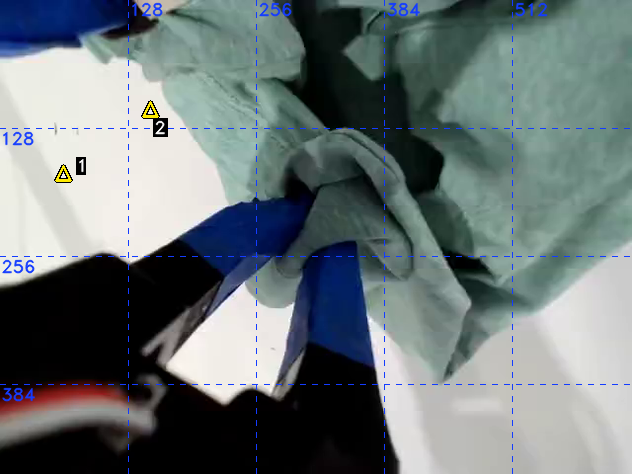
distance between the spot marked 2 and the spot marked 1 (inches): 3.4
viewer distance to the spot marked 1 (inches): 11.6
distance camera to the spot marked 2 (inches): 9.7
